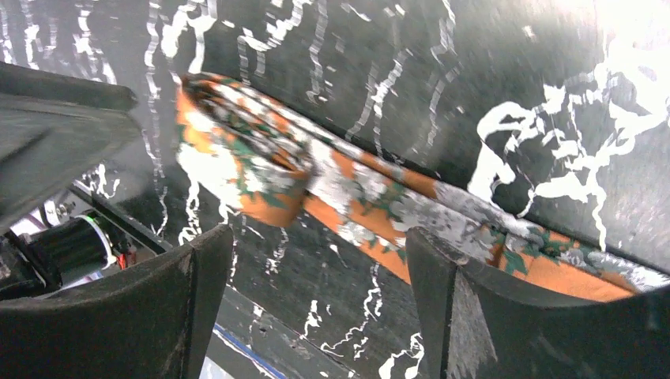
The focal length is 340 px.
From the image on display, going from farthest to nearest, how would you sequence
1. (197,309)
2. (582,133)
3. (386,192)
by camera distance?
(386,192) → (582,133) → (197,309)

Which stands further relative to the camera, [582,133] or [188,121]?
[188,121]

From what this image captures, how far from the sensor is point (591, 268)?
146 mm

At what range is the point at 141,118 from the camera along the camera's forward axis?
278 millimetres

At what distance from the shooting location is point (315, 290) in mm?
247

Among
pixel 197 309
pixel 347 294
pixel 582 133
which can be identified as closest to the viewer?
pixel 197 309

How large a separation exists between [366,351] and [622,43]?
221 millimetres

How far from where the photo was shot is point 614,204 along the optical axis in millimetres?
140

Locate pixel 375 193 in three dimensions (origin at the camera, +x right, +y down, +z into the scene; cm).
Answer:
(2.1, 0.0, 17.6)

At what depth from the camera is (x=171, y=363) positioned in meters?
0.092

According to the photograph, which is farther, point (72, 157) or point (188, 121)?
point (188, 121)

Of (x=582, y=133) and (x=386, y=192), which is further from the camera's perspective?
(x=386, y=192)

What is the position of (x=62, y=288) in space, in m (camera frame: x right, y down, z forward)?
(-0.263, 0.092, 0.327)

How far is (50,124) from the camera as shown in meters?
0.148

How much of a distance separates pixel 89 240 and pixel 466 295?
387 mm

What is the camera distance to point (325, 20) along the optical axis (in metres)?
0.173

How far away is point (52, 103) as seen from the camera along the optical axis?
0.148m

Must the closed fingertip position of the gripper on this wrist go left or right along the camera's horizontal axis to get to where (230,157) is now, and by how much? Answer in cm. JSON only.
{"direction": "left", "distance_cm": 4.8}

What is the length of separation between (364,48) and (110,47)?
220mm

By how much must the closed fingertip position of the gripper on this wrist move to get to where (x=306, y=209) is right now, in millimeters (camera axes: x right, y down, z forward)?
(-10, -7, 63)

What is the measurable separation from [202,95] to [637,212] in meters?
0.222

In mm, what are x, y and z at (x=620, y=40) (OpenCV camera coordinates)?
(102, -55, 122)

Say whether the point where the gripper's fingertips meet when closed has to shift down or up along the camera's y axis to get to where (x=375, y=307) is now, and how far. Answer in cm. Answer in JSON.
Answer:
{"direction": "down", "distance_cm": 5.7}

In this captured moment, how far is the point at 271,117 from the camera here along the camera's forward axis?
0.664ft

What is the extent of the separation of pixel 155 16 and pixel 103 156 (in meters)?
0.125

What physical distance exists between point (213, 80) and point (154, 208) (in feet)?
0.546

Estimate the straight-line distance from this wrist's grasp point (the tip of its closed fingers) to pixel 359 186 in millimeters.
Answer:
42
